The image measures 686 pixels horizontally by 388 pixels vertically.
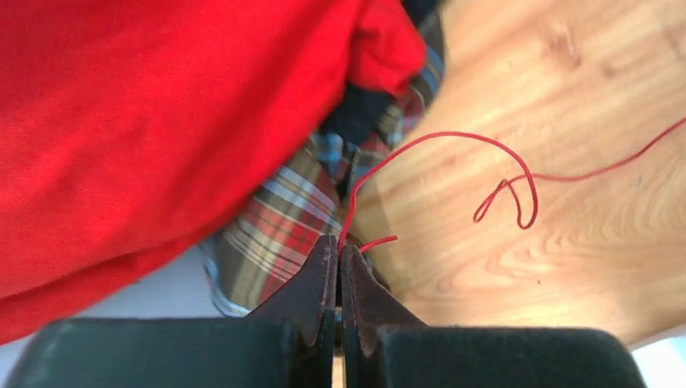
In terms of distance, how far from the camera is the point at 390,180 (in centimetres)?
35.5

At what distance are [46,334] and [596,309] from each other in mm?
294

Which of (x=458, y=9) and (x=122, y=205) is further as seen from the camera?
(x=458, y=9)

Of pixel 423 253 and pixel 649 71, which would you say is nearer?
pixel 649 71

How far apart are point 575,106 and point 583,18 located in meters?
0.055

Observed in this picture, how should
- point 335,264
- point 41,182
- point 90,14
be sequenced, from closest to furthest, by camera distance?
point 335,264 < point 41,182 < point 90,14

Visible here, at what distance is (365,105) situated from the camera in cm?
31.5

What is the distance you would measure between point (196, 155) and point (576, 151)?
238mm

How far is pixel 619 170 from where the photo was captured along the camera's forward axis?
252 millimetres

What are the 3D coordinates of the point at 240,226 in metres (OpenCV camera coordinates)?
(-0.075, 0.023, 0.311)

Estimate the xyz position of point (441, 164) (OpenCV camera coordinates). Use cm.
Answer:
(7.5, -2.2, 32.6)

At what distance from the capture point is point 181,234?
27.8 cm

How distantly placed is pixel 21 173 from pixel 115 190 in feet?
0.159

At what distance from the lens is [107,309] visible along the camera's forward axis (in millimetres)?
351

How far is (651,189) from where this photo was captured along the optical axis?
24.2cm

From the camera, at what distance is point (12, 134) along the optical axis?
0.236 m

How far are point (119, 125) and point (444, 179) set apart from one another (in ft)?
0.737

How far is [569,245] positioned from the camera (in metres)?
0.269

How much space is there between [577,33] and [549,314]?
0.590 feet

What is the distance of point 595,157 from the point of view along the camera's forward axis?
10.25 inches

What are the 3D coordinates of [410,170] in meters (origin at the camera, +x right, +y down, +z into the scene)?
(0.054, -0.019, 0.343)

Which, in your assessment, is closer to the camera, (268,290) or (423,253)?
(268,290)

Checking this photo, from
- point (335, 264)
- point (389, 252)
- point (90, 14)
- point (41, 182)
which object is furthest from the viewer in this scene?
point (389, 252)
